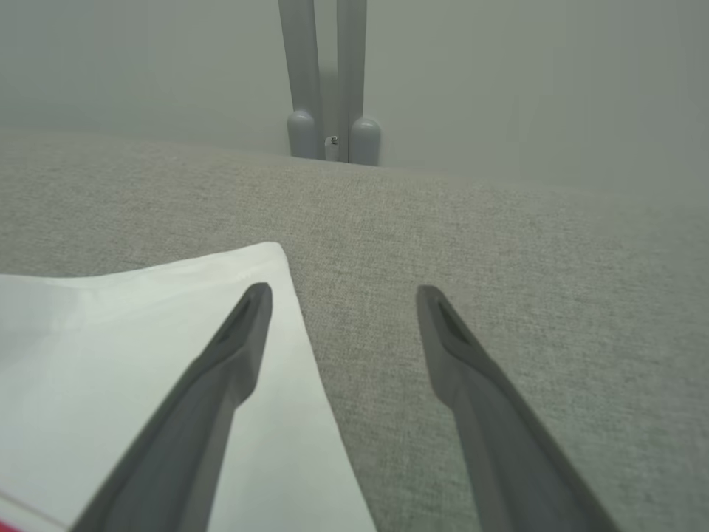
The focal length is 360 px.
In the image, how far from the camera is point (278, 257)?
175 mm

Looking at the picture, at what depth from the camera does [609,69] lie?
0.391m

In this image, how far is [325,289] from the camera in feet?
0.538

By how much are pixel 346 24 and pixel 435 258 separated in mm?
343

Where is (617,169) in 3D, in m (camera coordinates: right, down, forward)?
(0.331, -0.122, 0.473)

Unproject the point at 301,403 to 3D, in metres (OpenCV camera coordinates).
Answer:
(-0.019, 0.049, 0.129)

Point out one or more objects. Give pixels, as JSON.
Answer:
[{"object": "white sleeve", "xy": [80, 346]}]

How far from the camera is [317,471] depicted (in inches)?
4.56

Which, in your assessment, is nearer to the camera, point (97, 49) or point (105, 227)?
point (105, 227)

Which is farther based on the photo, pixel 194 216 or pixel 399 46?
pixel 399 46

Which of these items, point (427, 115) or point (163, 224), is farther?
point (427, 115)

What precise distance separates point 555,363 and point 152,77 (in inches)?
22.13

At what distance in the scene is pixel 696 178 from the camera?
0.465 metres

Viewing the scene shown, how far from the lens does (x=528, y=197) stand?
226 mm

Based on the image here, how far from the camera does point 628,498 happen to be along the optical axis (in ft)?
0.389

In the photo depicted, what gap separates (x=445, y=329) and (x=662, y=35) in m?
0.460

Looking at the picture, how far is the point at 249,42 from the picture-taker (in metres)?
0.422

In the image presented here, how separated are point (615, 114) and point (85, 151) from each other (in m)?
0.529
